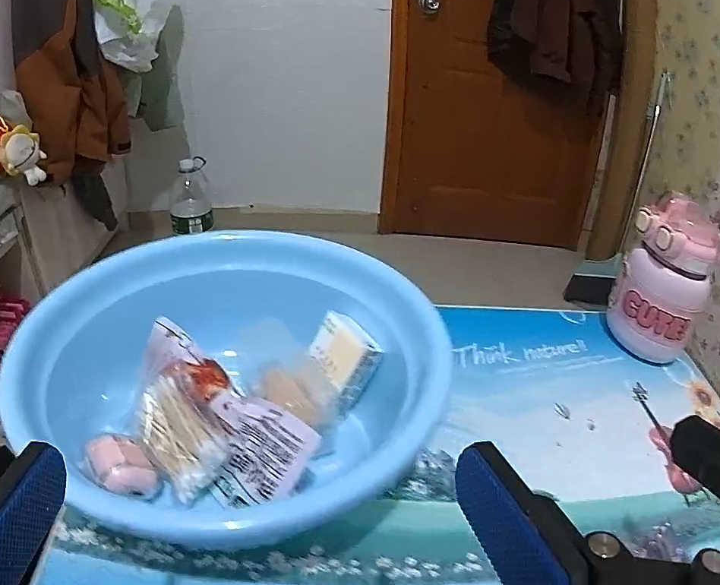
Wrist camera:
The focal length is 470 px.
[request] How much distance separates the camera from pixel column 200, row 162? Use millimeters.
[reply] About 1489 mm
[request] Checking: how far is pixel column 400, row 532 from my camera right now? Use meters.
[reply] About 0.246 m
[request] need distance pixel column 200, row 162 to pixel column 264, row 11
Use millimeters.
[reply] About 570 mm
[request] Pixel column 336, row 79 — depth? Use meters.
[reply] About 1.474 m
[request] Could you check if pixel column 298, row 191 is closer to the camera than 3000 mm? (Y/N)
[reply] Y
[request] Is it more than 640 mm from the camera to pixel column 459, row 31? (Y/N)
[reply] Y
